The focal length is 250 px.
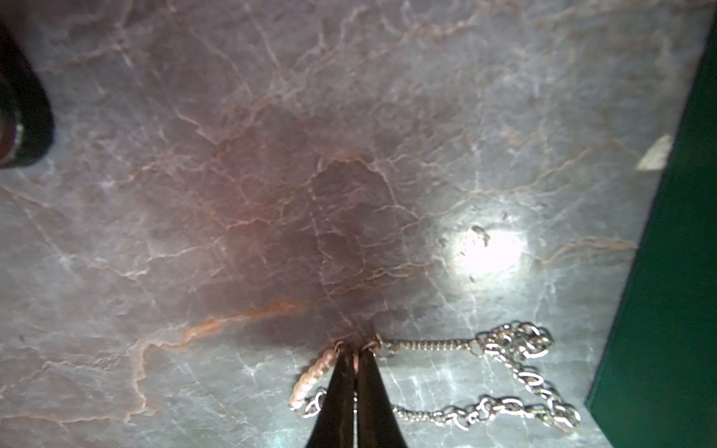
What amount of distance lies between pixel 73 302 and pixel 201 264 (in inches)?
2.47

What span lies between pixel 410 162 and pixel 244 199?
0.168 ft

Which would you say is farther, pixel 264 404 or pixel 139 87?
pixel 264 404

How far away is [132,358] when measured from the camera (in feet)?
0.36

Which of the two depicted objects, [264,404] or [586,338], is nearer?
[586,338]

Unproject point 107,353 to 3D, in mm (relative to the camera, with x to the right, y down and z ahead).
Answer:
(-110, 54, 111)

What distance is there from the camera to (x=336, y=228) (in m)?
0.08

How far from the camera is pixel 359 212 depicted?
0.08m

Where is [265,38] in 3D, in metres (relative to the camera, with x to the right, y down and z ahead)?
(-0.022, -0.043, 0.062)

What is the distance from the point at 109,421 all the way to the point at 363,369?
0.15m

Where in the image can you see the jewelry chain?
(512, 344)

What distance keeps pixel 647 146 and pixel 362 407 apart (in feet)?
0.32

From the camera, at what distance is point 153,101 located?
0.07m

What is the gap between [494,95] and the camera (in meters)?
0.06

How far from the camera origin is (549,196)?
70mm

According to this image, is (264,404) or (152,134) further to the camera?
(264,404)

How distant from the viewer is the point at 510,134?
0.07 metres

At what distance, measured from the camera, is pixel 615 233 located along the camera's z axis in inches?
2.84
